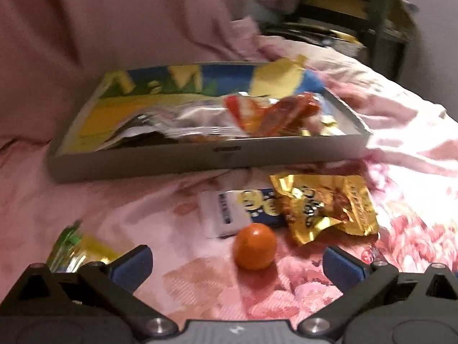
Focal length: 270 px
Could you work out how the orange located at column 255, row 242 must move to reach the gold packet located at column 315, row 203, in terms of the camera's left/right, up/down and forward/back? right 53 mm, up 24 mm, forward 37 mm
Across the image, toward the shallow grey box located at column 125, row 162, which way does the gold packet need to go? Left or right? left
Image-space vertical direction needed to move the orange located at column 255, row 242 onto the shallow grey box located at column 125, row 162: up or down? up
